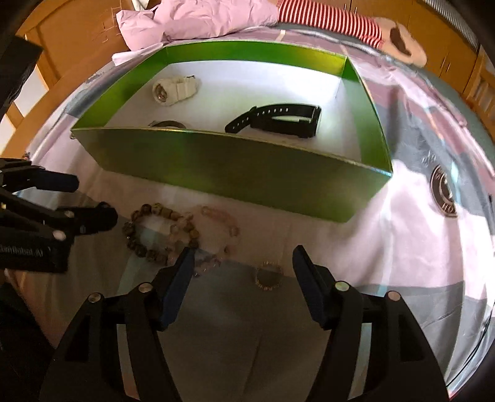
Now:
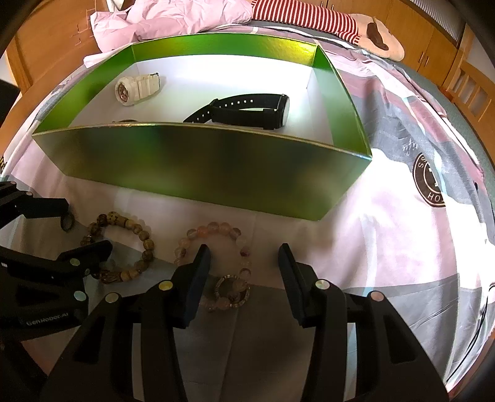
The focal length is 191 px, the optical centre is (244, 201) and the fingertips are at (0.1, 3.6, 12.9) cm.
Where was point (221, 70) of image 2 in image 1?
[254, 77]
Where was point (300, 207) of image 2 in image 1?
[329, 211]
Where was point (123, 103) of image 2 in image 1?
[161, 103]
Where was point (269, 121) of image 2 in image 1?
[304, 131]
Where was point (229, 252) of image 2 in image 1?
[263, 247]
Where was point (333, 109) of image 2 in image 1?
[360, 121]
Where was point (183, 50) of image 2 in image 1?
[216, 55]
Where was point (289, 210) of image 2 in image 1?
[318, 212]
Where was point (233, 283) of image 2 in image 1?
[267, 274]
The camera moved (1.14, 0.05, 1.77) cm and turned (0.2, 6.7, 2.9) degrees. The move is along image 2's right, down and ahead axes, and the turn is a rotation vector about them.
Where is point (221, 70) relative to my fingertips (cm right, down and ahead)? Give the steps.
In image 1: (254, 77)
Lens distortion: too large to triangulate
Depth by eye ≈ 22.0 cm
Right of the camera ≈ -3.3 cm
Down from the camera ≈ -18.2 cm
From the fingertips = (right, down, depth) - fingertips = (-3.3, -18.2, 22.0) - (0.1, 3.6, 12.9) = (-3.4, -21.8, 9.1) cm
Between the fingers? no
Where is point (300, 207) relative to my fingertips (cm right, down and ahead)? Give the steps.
In image 1: (329, 211)
Lens distortion: small
Corrected for the turn = (329, 211) rotated by (-0.2, -6.7, -2.9) degrees = (304, 208)
Disparity in x = 304 - 300 = 4 px, too small to triangulate
Depth by eye ≈ 12.0 cm
Right of the camera = (x - centre x) · depth / focal length = (300 - 244) · 12.0 / 191 = 3.5 cm
Down from the camera = (y - centre y) · depth / focal length = (207 - 201) · 12.0 / 191 = 0.4 cm
From the fingertips = (right, down, depth) - fingertips = (3.5, 0.4, 12.0) - (0.1, 3.6, 12.9) = (3.4, -3.2, -0.9) cm
Between the fingers? no
